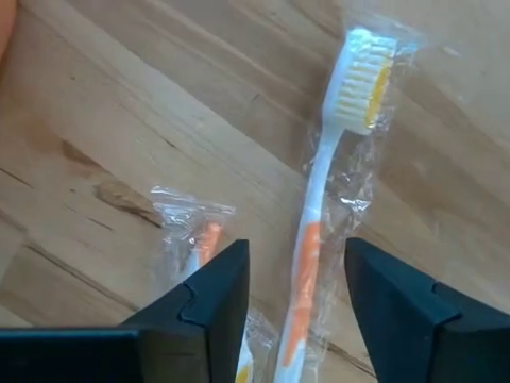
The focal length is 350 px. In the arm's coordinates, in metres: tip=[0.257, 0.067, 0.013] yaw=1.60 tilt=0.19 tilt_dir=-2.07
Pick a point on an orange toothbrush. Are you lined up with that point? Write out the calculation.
Orange toothbrush: at (307, 255)
Spot straight below the gripper: (308, 226)
Error right in the image ~ 0.001 m
Error up in the image ~ -0.012 m
Image right, in the arm's axes = (cos(yaw), sin(yaw)) = (cos(1.60), sin(1.60)) = (-0.029, 1.000)
Image up, in the arm's axes = (-sin(yaw), cos(yaw)) = (-1.000, -0.029)
Move = error right * image right + error up * image up = 0.001 * (-0.029, 1.000) + (-0.012) * (-1.000, -0.029) = (0.012, 0.001) m
New position = tip + move = (0.257, 0.067) + (0.012, 0.001) = (0.269, 0.068) m
Length of the move = sqrt(0.012**2 + 0.001**2) = 0.012 m
Lined up (within 0.02 m)? 0.012 < 0.02, so yes
